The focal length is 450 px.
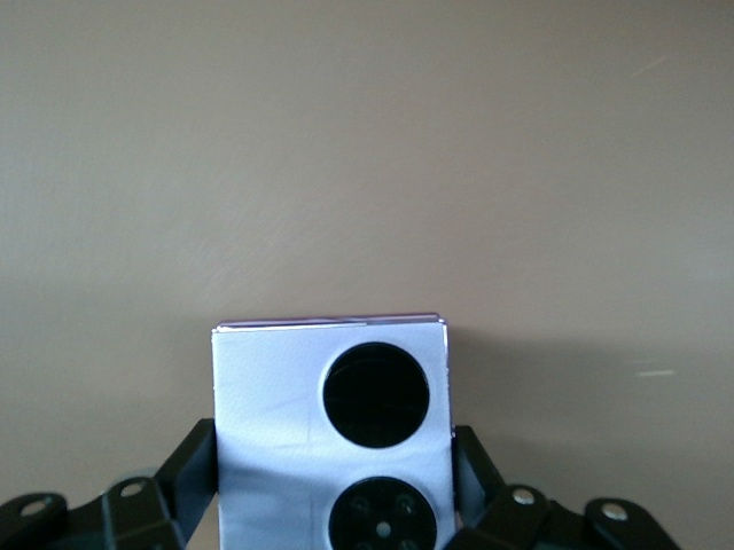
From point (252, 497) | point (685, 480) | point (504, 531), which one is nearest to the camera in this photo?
point (504, 531)

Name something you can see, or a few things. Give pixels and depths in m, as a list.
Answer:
- squarish pale lilac-white phone (276, 401): 0.133 m

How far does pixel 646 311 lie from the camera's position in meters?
0.19

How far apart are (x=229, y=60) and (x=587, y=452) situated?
0.24 metres

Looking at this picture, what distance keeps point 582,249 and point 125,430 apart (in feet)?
0.72

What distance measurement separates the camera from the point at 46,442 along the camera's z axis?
0.20 metres

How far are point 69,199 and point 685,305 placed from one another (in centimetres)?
28.1

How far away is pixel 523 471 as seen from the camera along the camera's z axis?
0.19 metres

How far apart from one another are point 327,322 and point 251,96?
0.404ft

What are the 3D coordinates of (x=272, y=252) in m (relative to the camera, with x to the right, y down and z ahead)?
(-0.044, -0.011, 0.198)

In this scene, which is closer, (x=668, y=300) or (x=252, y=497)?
(x=252, y=497)

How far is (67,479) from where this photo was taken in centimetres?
19.6

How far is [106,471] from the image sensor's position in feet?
0.64

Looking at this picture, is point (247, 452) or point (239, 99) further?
point (239, 99)

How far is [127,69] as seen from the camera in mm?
203

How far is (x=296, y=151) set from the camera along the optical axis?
0.656 feet

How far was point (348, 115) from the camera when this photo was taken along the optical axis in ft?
0.66

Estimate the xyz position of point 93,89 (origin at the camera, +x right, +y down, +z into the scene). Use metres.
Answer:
(-0.128, -0.086, 0.203)
